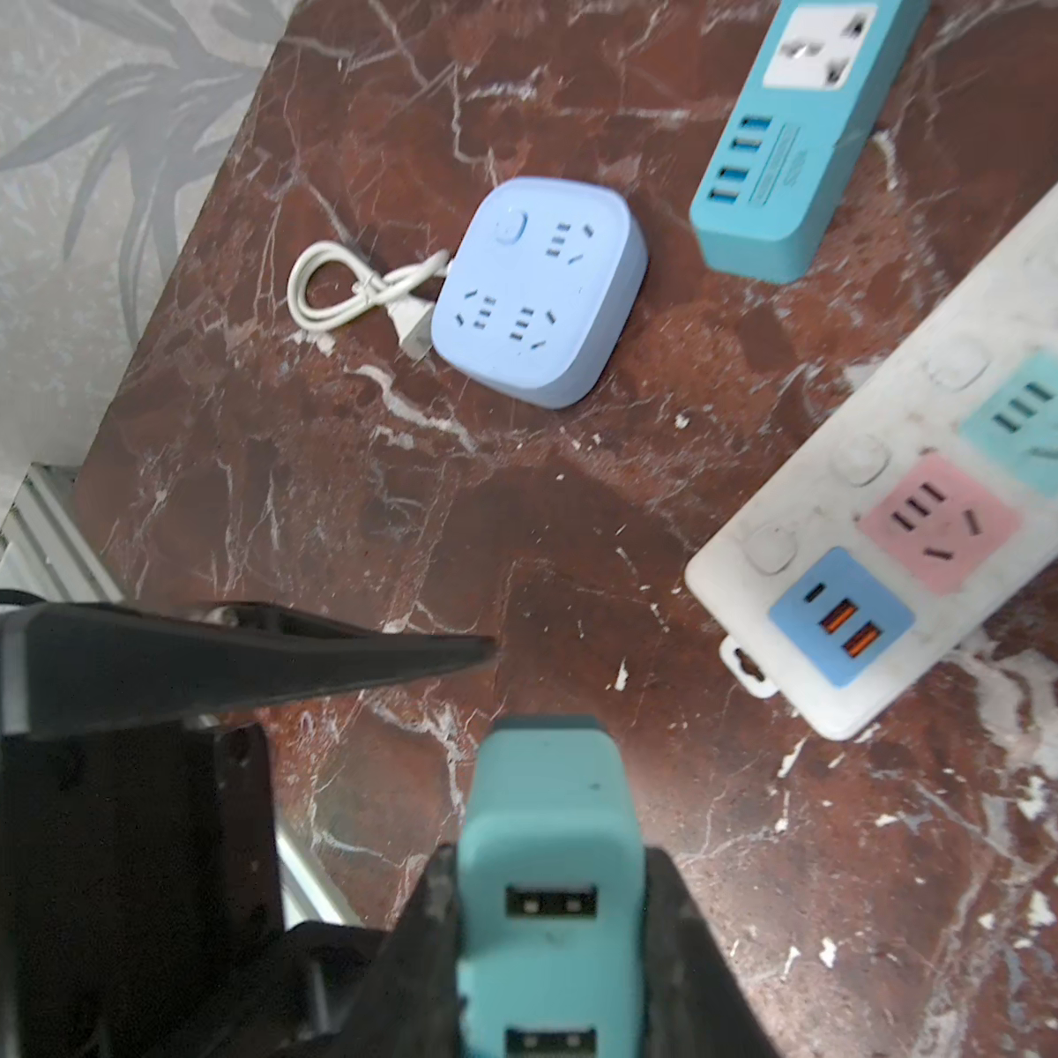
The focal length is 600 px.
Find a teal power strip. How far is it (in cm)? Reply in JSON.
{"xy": [832, 53], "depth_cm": 24.3}
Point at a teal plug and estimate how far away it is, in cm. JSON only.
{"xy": [550, 843], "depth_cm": 7.8}
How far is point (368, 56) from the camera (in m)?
0.444
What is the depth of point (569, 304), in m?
0.282
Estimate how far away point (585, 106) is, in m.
0.338
